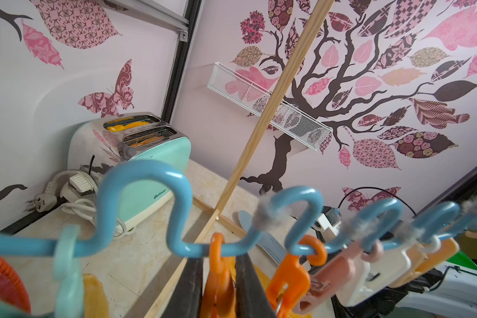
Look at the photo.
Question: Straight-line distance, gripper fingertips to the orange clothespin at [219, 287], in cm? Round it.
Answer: 2cm

